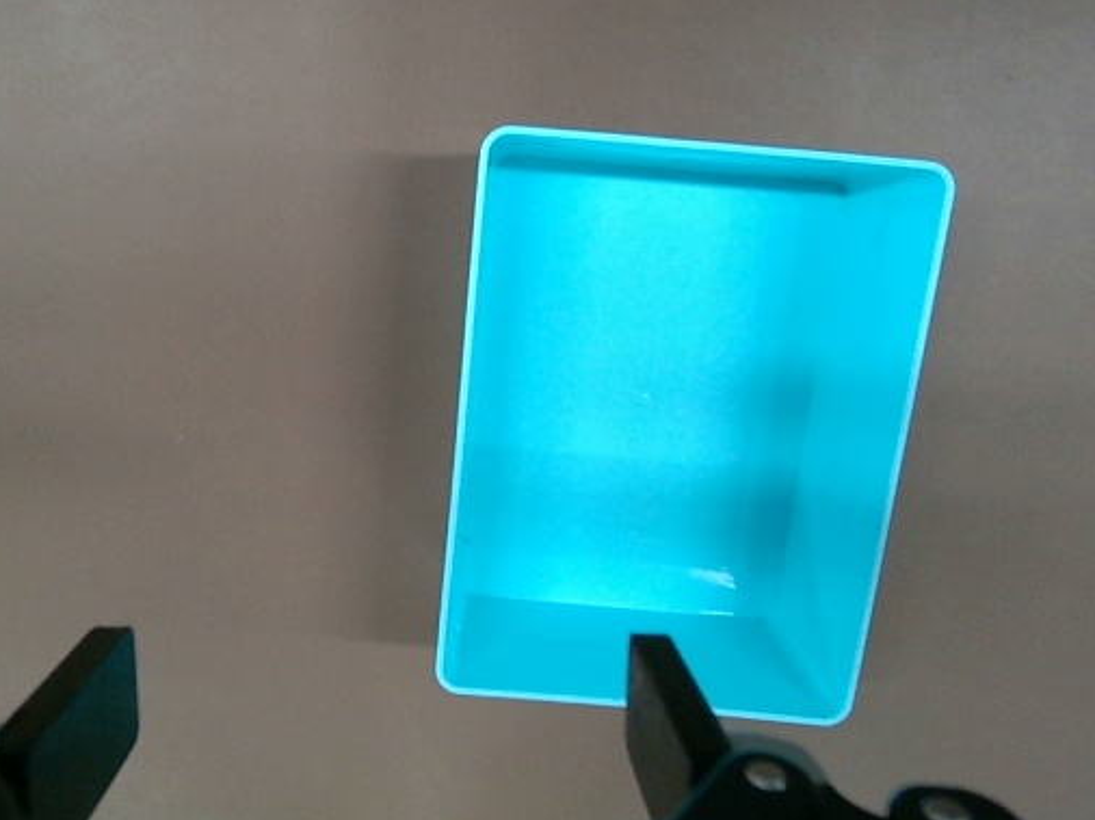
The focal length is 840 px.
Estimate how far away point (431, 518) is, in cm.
56.8
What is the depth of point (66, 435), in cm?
56.5
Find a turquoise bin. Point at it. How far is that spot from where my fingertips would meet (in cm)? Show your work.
Where the fingertips would meet: at (389, 647), depth ≈ 16.4 cm
Turquoise bin: at (702, 312), depth ≈ 53.4 cm
Forward = object depth - fingertip depth = 53.4 - 16.4 = 37.0 cm
Right of the fingertips ≈ 17.5 cm
Down from the fingertips ≈ -7.9 cm
Distance = √(forward² + right² + down²) = √(37.0² + 17.5² + (-7.9)²) = 41.7 cm
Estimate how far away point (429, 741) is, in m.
0.603
